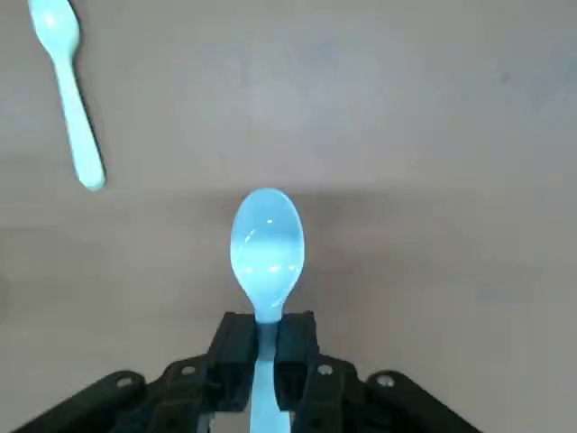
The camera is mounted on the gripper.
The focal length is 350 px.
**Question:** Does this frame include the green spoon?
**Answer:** Yes.

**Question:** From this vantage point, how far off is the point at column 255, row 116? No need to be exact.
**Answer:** 11 inches.

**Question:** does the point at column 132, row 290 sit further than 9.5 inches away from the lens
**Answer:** Yes.

